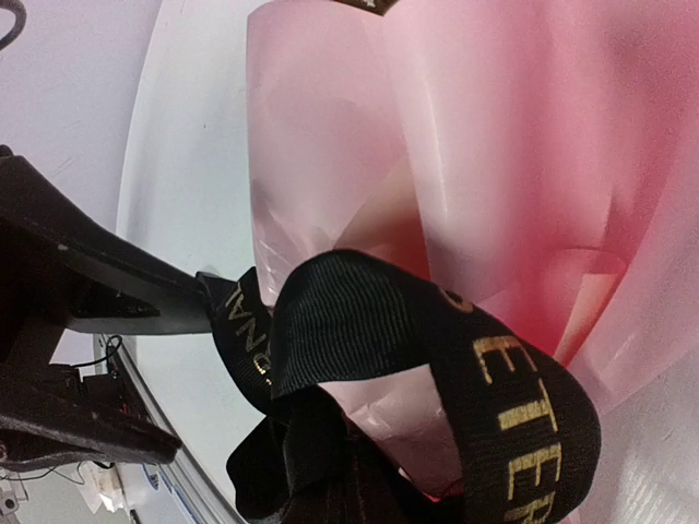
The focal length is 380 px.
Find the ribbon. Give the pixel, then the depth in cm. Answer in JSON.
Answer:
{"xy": [371, 317], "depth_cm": 6.9}

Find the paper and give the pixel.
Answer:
(513, 142)

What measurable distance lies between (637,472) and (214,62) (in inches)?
16.10

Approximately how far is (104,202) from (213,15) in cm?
39.6

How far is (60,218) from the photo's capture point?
0.079m

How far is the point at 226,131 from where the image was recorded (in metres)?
0.281

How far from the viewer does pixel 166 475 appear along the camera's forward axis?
38.2 cm

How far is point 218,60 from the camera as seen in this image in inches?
11.90

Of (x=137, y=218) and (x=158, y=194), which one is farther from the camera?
(x=137, y=218)

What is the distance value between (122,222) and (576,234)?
2.015 ft

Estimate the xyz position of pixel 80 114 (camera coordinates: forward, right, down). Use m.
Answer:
(0.484, -0.431, -0.245)

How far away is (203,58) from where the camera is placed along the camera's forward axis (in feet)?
1.078

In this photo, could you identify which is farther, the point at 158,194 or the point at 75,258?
the point at 158,194

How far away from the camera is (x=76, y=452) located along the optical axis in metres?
0.069

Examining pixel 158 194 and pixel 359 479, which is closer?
pixel 359 479

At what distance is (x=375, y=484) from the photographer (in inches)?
2.73

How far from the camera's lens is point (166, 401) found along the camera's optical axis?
392 millimetres

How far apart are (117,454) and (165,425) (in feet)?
1.292

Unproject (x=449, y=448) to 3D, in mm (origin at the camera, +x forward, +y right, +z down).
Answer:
(69, 22, 38)
